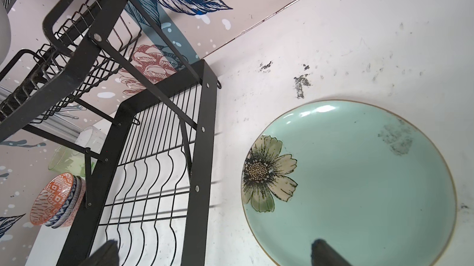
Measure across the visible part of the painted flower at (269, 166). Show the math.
True span ≈ 9.6 cm
Opposite edges: (267, 211), (272, 137)
Span in pixels = sqrt((272 - 267)^2 + (211 - 137)^2) = 74 px
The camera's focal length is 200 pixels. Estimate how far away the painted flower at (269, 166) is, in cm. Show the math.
Depth = focal length * true span / span in pixels = 200 * 9.6 / 74 = 25.9 cm
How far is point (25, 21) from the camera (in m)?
0.519
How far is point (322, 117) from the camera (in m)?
0.265
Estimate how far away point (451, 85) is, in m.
0.223
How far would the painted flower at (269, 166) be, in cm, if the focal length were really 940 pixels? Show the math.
Depth = focal length * true span / span in pixels = 940 * 9.6 / 74 = 121.9 cm
